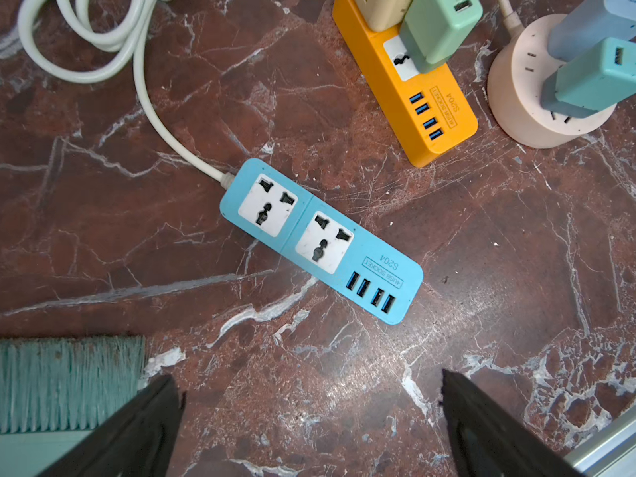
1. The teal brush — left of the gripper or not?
Yes.
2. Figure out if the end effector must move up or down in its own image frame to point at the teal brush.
The answer is down.
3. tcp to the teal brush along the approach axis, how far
I'd say 6.7 cm.
